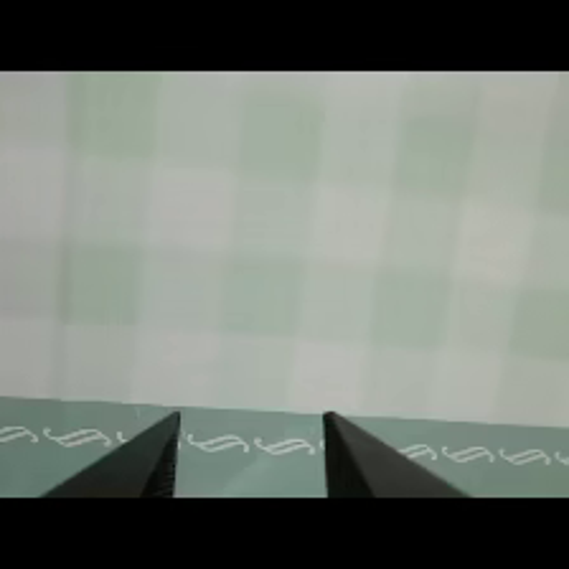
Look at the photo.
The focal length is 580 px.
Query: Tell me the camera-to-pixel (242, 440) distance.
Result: Roughly 315 millimetres.
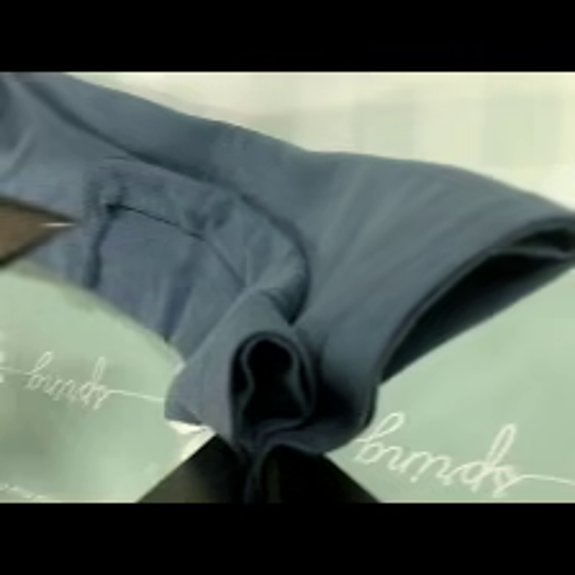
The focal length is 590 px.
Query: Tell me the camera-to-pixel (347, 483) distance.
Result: Roughly 143 millimetres.
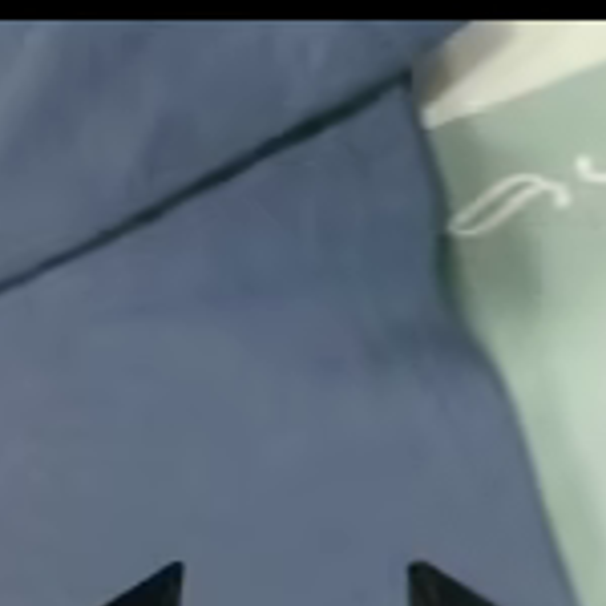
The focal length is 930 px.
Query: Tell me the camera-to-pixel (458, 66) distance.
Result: Roughly 192 millimetres.
